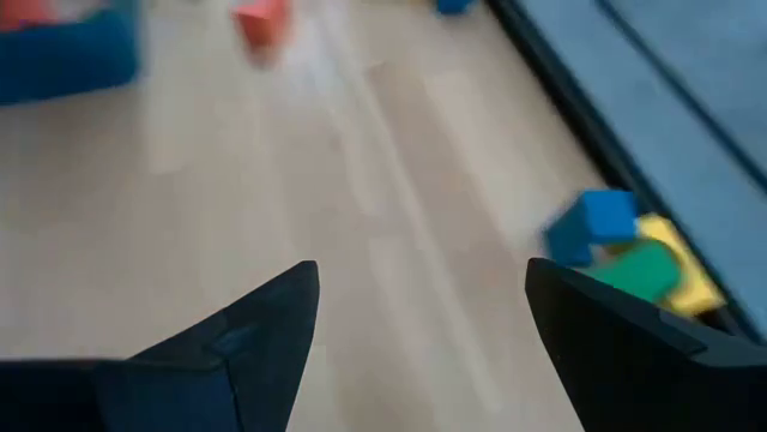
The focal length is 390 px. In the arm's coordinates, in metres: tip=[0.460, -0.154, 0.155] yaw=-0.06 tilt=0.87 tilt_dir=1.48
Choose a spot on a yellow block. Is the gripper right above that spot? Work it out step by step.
Yellow block: pixel (693, 299)
Going straight down, the gripper lands at: (390, 362)
Gap right in the picture ≈ 0.185 m
Gap up in the picture ≈ 0.033 m
Picture right, in the arm's axes = (cos(yaw), sin(yaw)) = (cos(-0.06), sin(-0.06)) = (0.998, -0.060)
Picture up, in the arm's axes = (-sin(yaw), cos(yaw)) = (0.060, 0.998)
Move = gap right × picture right + gap up × picture up = 0.185 × (0.998, -0.060) + 0.033 × (0.060, 0.998) = (0.187, 0.022) m
Goal = tip + move = (0.460, -0.154) + (0.187, 0.022) = (0.647, -0.132) m
Length of the move = √(0.187² + 0.022²) = 0.188 m
Lined up (within 0.02 m)? 0.188 ≥ 0.02, so no
